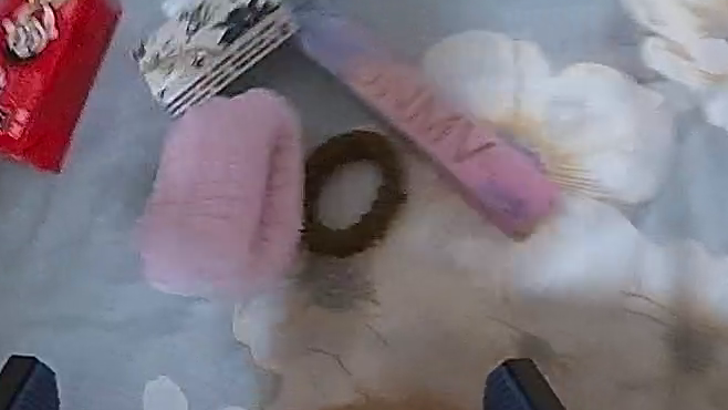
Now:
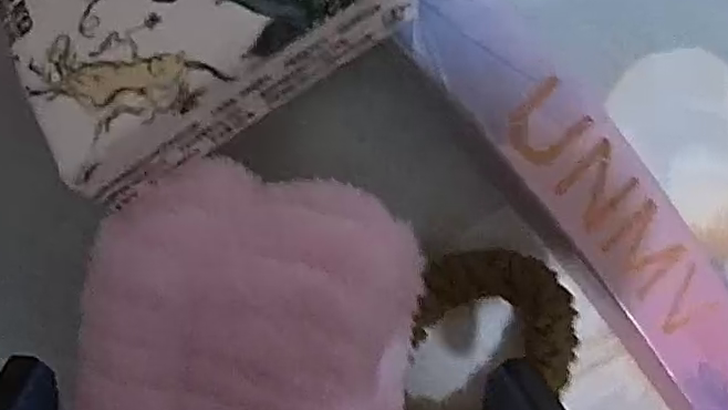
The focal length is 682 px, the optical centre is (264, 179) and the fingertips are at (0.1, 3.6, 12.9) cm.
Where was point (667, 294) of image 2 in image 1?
[453, 140]
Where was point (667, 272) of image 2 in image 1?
[450, 129]
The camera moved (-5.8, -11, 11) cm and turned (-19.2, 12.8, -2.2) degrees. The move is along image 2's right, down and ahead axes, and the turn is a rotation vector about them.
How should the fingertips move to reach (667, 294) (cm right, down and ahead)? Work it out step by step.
Match in image 1: (453, 140)
Lens distortion: large, but it has little effect on this depth
With the camera's turn undone = (453, 140) rotated by (19.2, -12.8, 2.2) degrees = (309, -93)
Parallax in y = -93 − 294 = -387 px
Pixels from centre = -93 − 179 = -272 px
Depth = (focal length × move down − pixels from centre × move ahead) / parallax = (682 × (-11) − (-272) × 11) / (-387) = (-7502 − (-2992)) / (-387) = -4510 / (-387) = 11.7 cm
Right of the camera ≈ 8.0 cm
Down from the camera ≈ 2.3 cm
Offset = (right, down, depth) − fingertips = (8.0, 2.3, 11.7) − (0.1, 3.6, 12.9) = (7.9, -1.3, -1.2) cm
Between the fingers? no
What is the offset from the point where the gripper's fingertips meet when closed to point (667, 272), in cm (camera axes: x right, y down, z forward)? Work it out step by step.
Match in image 1: (450, 129)
Lens distortion: large, but it has little effect on this depth
With the camera's turn undone = (450, 129) rotated by (19.2, -12.8, 2.2) degrees = (307, -105)
Parallax in y = -105 − 272 = -377 px
Pixels from centre = -105 − 179 = -284 px
Depth = (focal length × move down − pixels from centre × move ahead) / parallax = (682 × (-11) − (-284) × 11) / (-377) = (-7502 − (-3124)) / (-377) = -4378 / (-377) = 11.6 cm
Right of the camera ≈ 7.9 cm
Down from the camera ≈ 1.8 cm
Offset = (right, down, depth) − fingertips = (7.9, 1.8, 11.6) − (0.1, 3.6, 12.9) = (7.8, -1.8, -1.3) cm
Between the fingers? no
